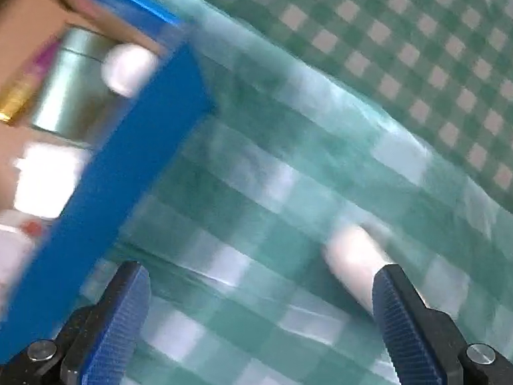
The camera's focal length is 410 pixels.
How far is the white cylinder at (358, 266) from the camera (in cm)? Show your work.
True size ≈ 2.8 cm
Edges: (341, 283), (380, 246)
Size in the image = √((380 − 341)² + (283 − 246)²) = 54 px
Depth = focal length × true size / size in the image = 410 × 2.8 / 54 = 21.3 cm
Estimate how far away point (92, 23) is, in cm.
23.4
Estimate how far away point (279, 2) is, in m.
0.591
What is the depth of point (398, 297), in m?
0.097
